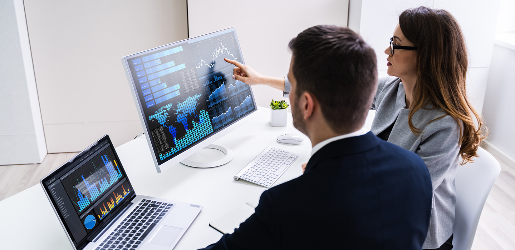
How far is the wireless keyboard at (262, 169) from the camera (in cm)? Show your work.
Edge pixels: (234, 178), (298, 155)
Physical size: about 26.2 cm
Size in pixels = sqrt((298 - 234)^2 + (178 - 155)^2) = 68 px
Focal length: about 350 px
Distance = focal length * physical size / size in pixels = 350 * 26.2 / 68 = 134.9 cm
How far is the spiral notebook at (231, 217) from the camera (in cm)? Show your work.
Edge pixels: (209, 225), (259, 196)
Physical size: about 17.1 cm
Size in pixels = sqrt((259 - 209)^2 + (225 - 196)^2) = 58 px
Distance = focal length * physical size / size in pixels = 350 * 17.1 / 58 = 103.2 cm
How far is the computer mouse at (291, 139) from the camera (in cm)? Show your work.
Edge pixels: (276, 137), (303, 140)
Physical size: about 11.9 cm
Size in pixels = sqrt((303 - 276)^2 + (140 - 137)^2) = 27 px
Distance = focal length * physical size / size in pixels = 350 * 11.9 / 27 = 154.3 cm
